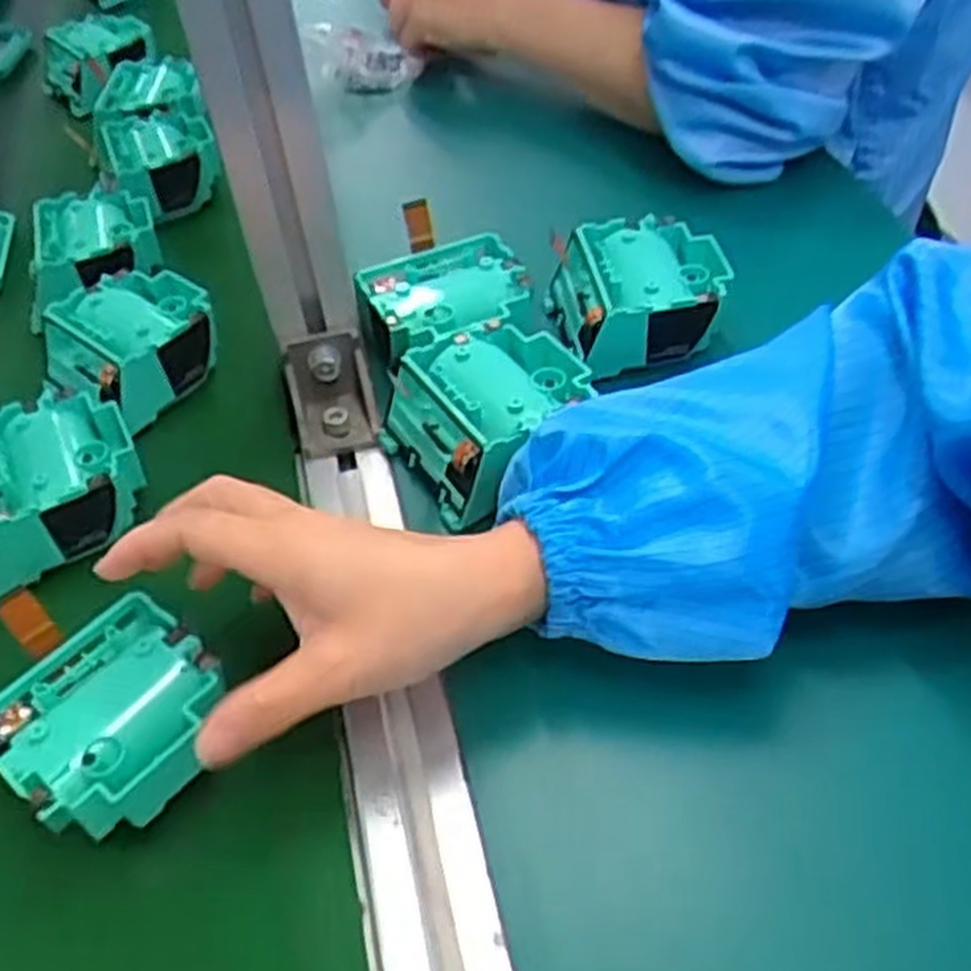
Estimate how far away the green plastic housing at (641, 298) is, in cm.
47.5
